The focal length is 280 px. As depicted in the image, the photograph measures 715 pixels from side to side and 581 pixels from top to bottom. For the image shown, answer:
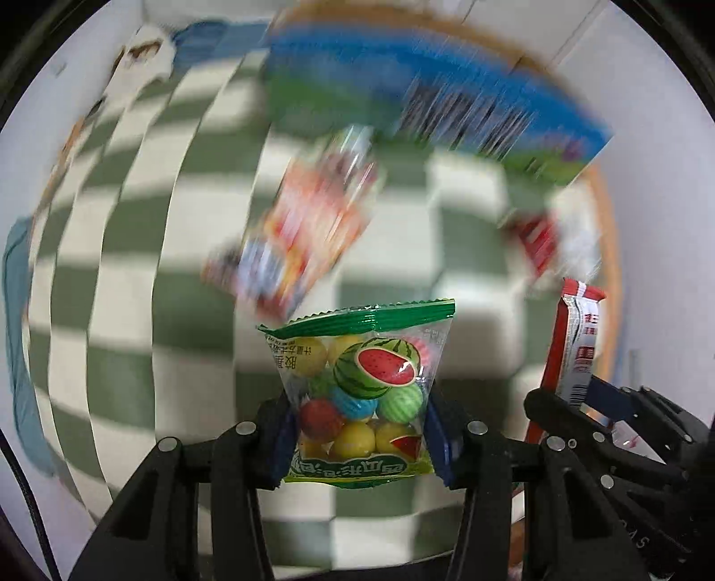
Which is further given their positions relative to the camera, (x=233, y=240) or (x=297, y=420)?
(x=233, y=240)

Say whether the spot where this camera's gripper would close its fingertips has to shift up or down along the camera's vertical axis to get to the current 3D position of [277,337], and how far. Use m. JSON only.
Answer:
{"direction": "up", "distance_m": 0.022}

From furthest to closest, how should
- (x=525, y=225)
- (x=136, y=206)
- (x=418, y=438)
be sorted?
1. (x=525, y=225)
2. (x=136, y=206)
3. (x=418, y=438)

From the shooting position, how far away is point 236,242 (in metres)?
0.188

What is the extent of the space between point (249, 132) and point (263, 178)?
6.1cm

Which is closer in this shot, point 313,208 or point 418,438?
point 418,438

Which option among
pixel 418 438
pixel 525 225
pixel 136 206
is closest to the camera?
pixel 418 438

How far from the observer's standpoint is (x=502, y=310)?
222 mm

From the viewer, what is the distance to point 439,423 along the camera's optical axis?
0.084 m

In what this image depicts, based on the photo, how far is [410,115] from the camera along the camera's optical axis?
7.66 inches

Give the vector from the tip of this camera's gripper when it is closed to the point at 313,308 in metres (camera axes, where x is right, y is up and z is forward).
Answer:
(-0.031, 0.030, 0.061)

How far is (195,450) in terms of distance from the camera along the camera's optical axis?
0.223ft

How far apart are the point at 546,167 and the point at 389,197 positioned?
195 mm

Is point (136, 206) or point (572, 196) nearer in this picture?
point (136, 206)

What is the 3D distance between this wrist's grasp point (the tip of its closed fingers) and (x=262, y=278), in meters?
0.101

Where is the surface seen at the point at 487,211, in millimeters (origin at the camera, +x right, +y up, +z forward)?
(125, 87, 236)

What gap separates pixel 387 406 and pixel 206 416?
151 millimetres

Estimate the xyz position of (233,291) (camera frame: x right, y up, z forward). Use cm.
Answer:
(-8.9, 0.7, 18.3)

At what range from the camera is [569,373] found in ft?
0.420

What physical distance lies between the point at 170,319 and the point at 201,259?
52 millimetres

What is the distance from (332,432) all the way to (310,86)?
230 millimetres

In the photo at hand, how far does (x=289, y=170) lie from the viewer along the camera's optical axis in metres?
0.203

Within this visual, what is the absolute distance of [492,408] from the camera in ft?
0.667

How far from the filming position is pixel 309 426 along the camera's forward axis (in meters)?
0.091

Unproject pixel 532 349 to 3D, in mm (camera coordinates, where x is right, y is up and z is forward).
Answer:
(166, -46, 221)

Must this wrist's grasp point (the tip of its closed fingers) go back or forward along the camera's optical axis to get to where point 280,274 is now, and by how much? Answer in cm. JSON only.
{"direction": "forward", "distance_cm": 5.9}

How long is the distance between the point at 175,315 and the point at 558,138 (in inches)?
14.94
